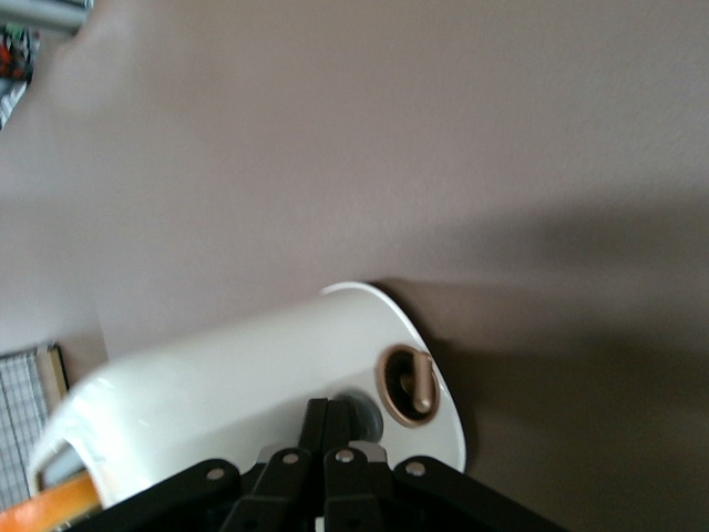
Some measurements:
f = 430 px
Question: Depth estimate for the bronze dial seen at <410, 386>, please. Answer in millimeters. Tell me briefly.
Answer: Depth: 213 millimeters.

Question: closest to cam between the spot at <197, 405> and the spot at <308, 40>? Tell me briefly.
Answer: The nearer one is the spot at <197, 405>.

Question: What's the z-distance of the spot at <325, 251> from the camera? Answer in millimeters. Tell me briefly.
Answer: Somewhere near 294 millimeters.

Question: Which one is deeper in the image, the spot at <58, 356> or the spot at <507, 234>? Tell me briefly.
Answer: the spot at <58, 356>

